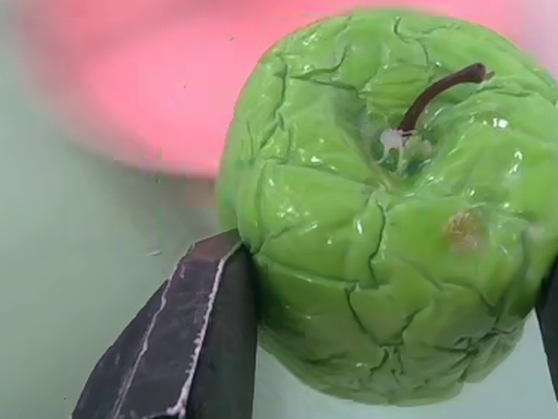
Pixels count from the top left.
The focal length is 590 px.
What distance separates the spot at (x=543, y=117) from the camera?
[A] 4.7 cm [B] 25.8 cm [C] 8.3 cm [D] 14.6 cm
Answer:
C
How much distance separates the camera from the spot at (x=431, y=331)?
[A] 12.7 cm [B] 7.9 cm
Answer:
B
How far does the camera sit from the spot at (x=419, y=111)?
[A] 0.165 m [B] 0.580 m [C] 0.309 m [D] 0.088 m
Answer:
D
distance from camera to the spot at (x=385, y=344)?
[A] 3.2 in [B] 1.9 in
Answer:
A
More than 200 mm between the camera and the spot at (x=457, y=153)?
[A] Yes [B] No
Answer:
B
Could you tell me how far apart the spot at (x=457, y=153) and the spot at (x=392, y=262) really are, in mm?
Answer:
18 mm.
